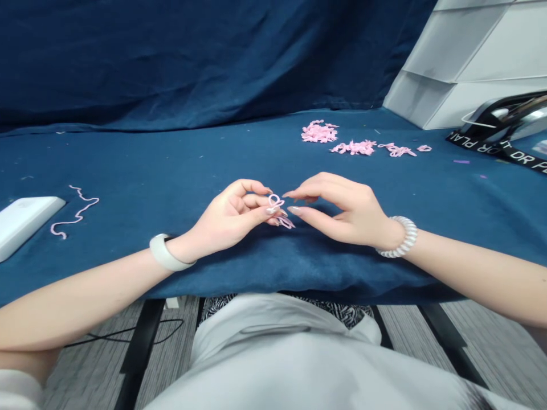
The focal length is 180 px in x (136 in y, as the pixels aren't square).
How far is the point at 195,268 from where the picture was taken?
231 mm

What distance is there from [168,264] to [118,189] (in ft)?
0.978

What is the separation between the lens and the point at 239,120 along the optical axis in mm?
600

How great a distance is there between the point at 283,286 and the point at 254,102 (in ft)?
2.020

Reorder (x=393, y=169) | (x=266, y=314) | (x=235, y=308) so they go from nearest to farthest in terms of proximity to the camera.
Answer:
(x=266, y=314) < (x=235, y=308) < (x=393, y=169)

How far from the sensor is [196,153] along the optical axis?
1.468 ft

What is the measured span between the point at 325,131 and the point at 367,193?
15.95 inches

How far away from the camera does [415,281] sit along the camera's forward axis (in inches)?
8.69

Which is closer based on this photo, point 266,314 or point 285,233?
point 285,233

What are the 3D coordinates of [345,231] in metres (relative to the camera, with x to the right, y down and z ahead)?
(0.069, 0.034, 0.174)

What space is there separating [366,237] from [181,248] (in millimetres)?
186

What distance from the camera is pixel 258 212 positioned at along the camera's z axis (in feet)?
0.635

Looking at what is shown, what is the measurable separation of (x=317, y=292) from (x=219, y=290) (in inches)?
7.75

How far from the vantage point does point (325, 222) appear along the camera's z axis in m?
0.176

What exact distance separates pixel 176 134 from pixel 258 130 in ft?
0.848

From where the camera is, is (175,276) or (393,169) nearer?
(175,276)

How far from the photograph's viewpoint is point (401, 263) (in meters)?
0.228

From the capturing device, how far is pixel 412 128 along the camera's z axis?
504mm

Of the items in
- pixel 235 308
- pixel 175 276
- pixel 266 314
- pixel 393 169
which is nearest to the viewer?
pixel 175 276

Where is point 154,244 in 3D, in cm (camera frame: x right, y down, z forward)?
(-12.6, 5.6, 18.7)

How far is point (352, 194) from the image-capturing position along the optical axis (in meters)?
0.162

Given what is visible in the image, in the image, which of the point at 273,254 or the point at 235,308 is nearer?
the point at 273,254

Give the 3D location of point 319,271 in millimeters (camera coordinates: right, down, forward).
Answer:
(56, 107, 220)
